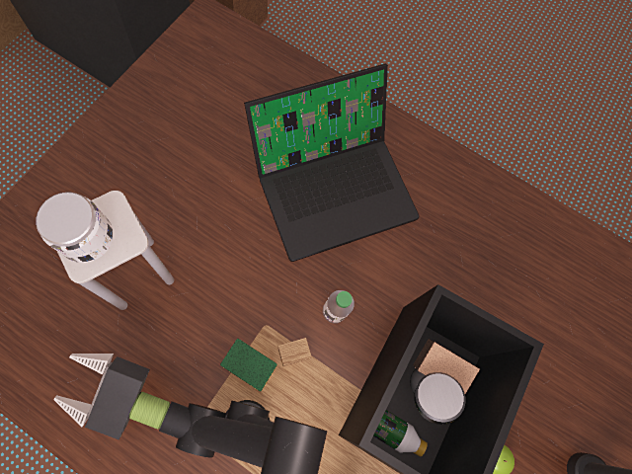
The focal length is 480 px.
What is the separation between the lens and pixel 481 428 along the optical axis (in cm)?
84.6

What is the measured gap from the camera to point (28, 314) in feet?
3.170

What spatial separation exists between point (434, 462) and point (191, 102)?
3.188ft

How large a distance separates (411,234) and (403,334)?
11.52 inches

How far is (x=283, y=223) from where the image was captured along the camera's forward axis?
1.077 metres

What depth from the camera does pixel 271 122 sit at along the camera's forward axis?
1.017 meters

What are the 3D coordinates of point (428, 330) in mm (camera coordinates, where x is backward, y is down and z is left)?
(-1041, 200, -240)

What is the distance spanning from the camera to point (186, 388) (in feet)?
3.130

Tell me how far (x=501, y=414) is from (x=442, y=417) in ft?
0.306

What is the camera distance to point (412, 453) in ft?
3.142

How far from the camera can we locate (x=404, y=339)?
86.3cm

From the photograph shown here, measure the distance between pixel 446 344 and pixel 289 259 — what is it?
38.2 cm

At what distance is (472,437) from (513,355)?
6.43 inches

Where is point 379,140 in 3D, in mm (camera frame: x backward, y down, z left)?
(-1167, -234, -154)

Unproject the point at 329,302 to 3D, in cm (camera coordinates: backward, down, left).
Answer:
(-94.2, 12.9, -2.6)

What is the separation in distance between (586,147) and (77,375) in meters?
2.265

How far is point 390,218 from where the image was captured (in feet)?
3.634

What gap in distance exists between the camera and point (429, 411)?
0.839m
